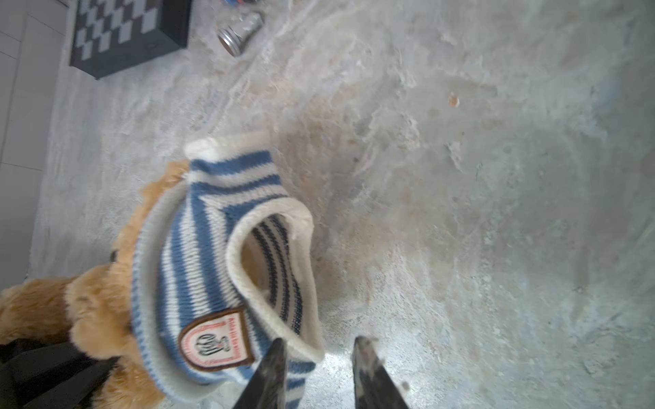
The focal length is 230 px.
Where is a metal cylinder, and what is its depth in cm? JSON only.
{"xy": [233, 36], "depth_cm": 26.3}
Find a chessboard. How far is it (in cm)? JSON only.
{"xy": [126, 31], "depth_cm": 32.9}
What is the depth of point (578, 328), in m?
0.146
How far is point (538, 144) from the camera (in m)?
0.161
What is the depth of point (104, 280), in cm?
14.6
